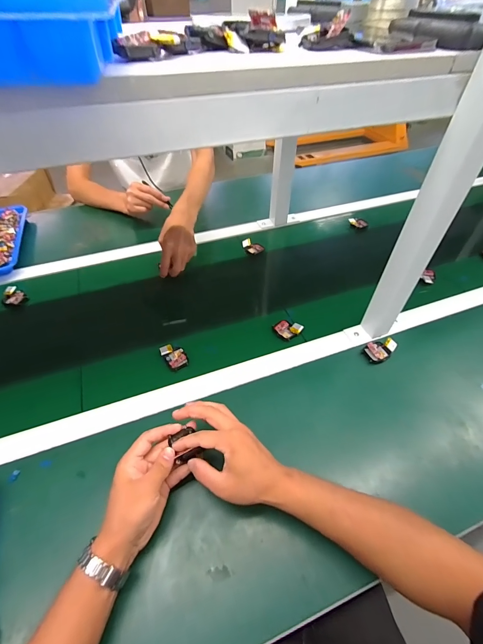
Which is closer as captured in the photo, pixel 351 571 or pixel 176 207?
pixel 351 571

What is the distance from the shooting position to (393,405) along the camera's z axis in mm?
490

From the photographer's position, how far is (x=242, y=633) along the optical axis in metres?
0.33

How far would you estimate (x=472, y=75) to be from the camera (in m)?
0.32

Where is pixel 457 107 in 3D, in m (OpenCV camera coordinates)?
(0.240, -0.239, 0.338)

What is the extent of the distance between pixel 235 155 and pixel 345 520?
2.75 m

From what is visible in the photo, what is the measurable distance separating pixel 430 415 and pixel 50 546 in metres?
0.56

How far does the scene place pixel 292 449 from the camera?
46.4 centimetres

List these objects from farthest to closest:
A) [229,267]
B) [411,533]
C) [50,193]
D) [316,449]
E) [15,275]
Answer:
[50,193], [229,267], [15,275], [316,449], [411,533]

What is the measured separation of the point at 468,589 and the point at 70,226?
42.91 inches

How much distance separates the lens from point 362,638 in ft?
1.48

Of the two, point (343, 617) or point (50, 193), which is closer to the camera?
point (343, 617)

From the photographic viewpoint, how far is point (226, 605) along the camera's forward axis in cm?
34.0

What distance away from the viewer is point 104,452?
0.44 m

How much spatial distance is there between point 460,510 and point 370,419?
0.498 ft

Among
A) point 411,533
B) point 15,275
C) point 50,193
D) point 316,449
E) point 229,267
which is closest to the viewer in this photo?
point 411,533

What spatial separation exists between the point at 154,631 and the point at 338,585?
0.674 ft

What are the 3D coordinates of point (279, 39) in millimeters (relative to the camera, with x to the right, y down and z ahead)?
(36, -273, 295)

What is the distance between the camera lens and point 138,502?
336mm

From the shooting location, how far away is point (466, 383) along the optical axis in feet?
1.72

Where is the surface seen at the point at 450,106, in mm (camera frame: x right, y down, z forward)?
(233, -241, 339)

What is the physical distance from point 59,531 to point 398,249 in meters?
0.61
